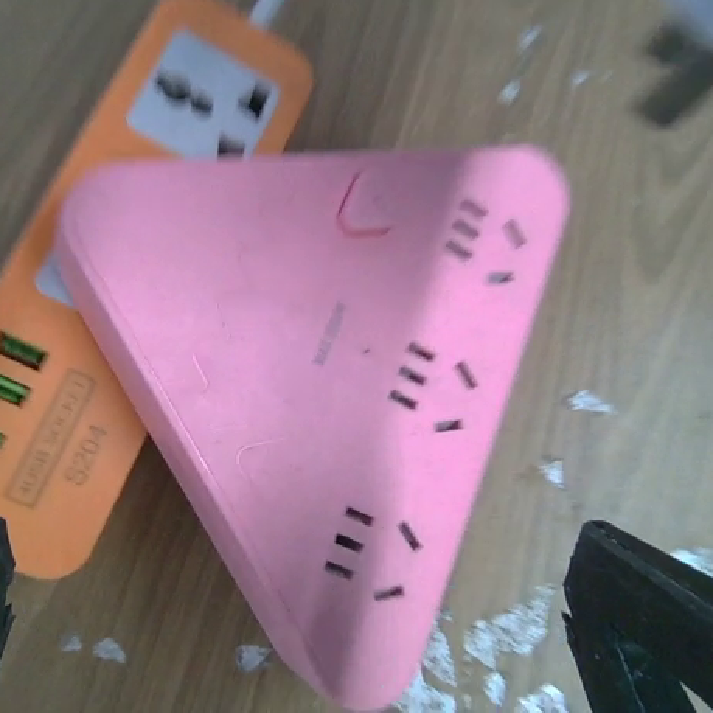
Does a move to the right take the gripper toward the orange power strip? (yes/no) -> No
On the image's horizontal axis, does the pink triangular socket fall left or right of the orange power strip? -> Right
Determine whether the pink triangular socket is down or up from the orange power strip in the image. -> Up
